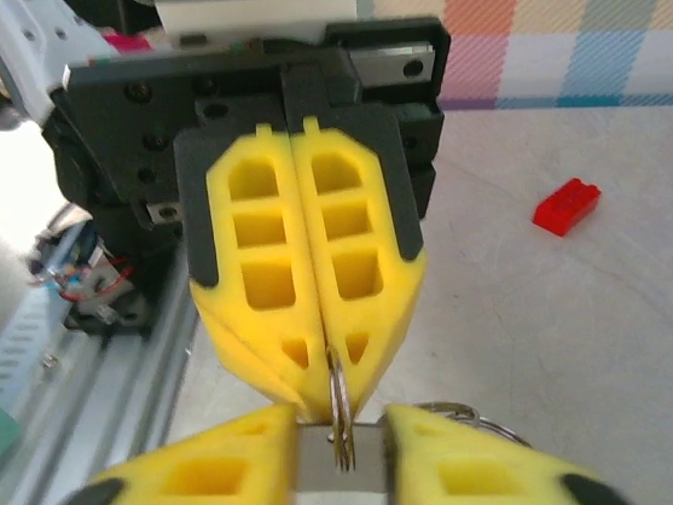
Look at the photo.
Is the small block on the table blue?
No, it's red.
In this image, is the red brick seen at (568,207) over 0.18 m away from the camera? (yes/no)
yes
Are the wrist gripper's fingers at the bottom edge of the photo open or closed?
Open, with a gap between them.
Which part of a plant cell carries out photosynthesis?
The chloroplast.
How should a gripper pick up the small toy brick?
Grip it gently by opposite sides.
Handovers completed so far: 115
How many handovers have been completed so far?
So far, 115 handovers have been completed.
